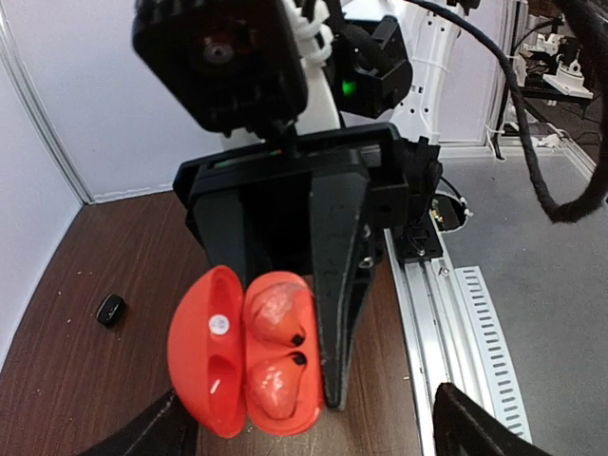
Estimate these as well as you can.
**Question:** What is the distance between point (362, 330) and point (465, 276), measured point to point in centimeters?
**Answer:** Around 16.6 centimeters, point to point.

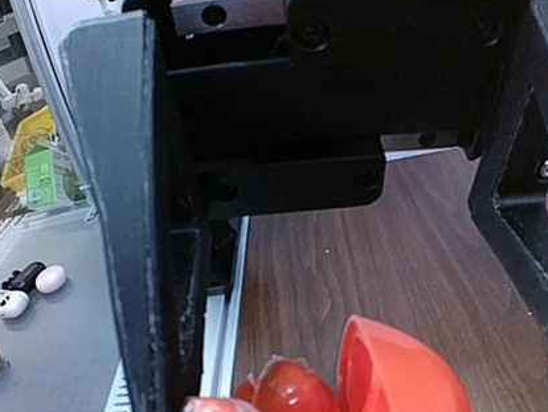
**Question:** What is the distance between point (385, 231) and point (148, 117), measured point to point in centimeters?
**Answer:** Around 49.9 centimeters, point to point.

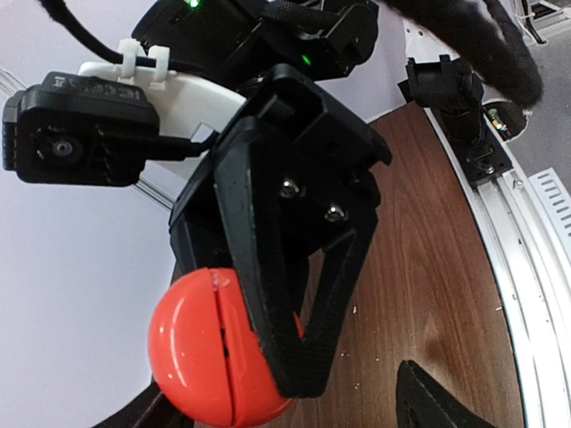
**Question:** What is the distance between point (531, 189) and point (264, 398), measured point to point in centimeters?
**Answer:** Around 39.0 centimeters, point to point.

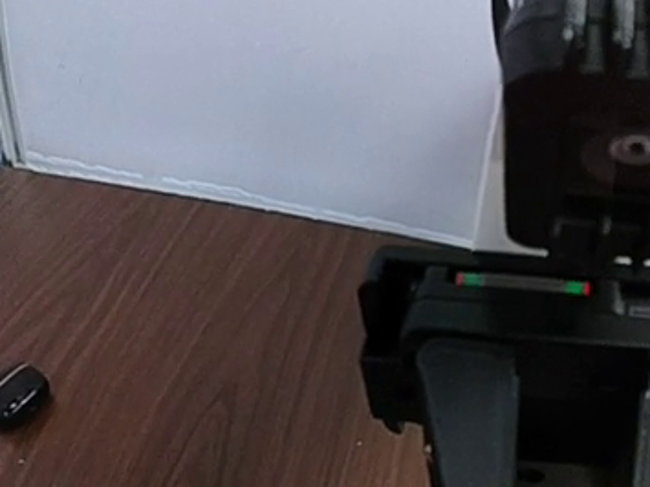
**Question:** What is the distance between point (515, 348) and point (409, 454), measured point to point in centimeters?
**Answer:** Around 32.5 centimeters, point to point.

